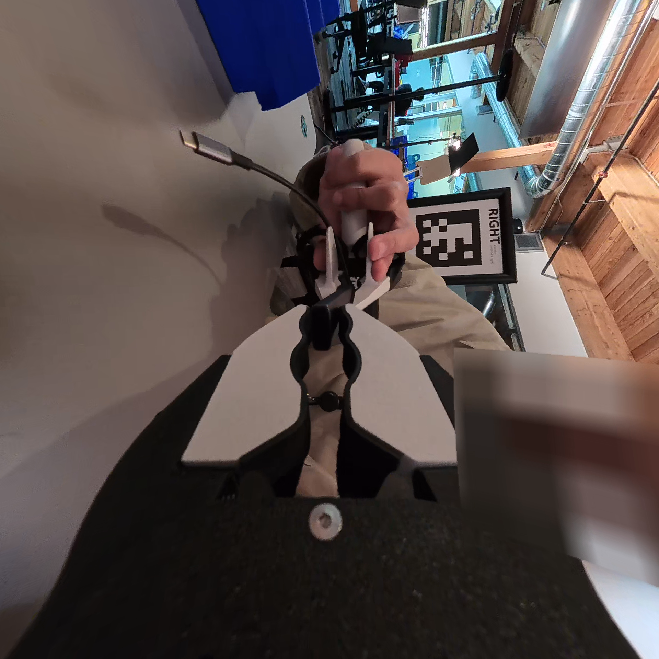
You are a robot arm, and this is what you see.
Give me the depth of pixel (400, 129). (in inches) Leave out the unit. 190.9
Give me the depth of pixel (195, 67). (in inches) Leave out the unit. 10.0
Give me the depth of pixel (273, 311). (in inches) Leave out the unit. 16.3
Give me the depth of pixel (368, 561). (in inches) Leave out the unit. 1.7
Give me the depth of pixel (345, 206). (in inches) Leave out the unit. 9.7
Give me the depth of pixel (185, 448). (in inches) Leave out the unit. 2.6
